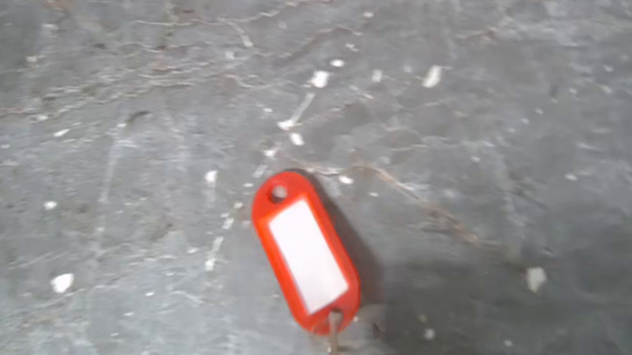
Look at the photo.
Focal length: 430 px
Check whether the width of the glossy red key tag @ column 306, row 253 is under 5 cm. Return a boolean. true
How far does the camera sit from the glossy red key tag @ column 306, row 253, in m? Roughly 0.127 m.
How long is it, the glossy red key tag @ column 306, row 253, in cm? 4.3 cm end to end.
